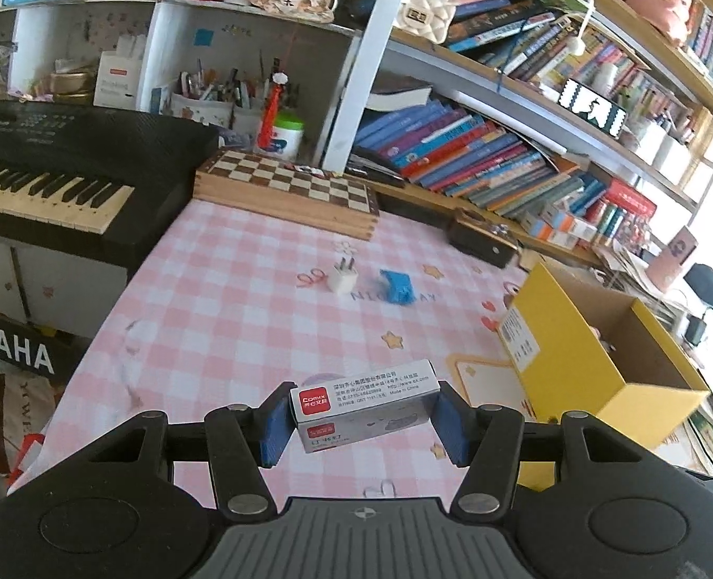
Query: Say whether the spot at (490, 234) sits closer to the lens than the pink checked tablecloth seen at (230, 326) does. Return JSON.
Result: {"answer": false}
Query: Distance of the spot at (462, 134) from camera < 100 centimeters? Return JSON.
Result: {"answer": true}
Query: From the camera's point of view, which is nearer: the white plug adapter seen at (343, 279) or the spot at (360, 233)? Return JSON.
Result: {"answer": "white plug adapter seen at (343, 279)"}
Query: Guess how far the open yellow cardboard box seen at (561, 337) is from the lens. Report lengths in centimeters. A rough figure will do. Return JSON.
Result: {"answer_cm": 40}
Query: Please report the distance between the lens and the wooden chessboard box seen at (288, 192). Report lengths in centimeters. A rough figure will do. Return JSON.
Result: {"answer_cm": 56}
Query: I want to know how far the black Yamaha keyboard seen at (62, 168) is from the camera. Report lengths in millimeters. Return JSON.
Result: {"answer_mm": 467}
